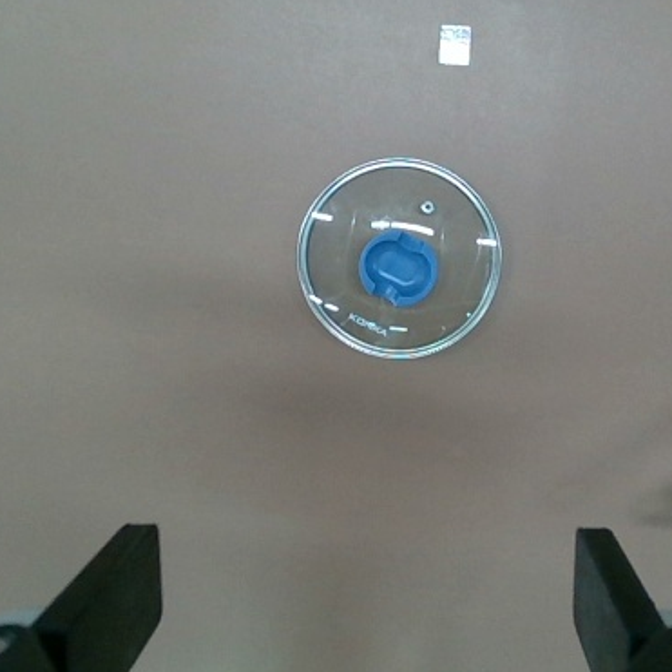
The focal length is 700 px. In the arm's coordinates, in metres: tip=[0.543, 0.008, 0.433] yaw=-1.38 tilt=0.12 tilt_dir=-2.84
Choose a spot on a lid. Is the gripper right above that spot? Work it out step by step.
Lid: at (399, 258)
Where the gripper would land: (395, 252)
Offset right in the image ≈ 0.003 m
Offset up in the image ≈ -0.005 m
Image right, in the arm's axes = (cos(yaw), sin(yaw)) = (cos(-1.38), sin(-1.38)) = (0.190, -0.982)
Image up, in the arm's axes = (-sin(yaw), cos(yaw)) = (0.982, 0.190)
Move = offset right * image right + offset up * image up = 0.003 * (0.190, -0.982) + (-0.005) * (0.982, 0.190) = (-0.004, -0.004) m
New position = tip + move = (0.543, 0.008) + (-0.004, -0.004) = (0.539, 0.004) m
Length of the move = sqrt((-0.004)^2 + (-0.004)^2) = 0.006 m
Lined up (within 0.02 m)? 0.006 < 0.02, so yes
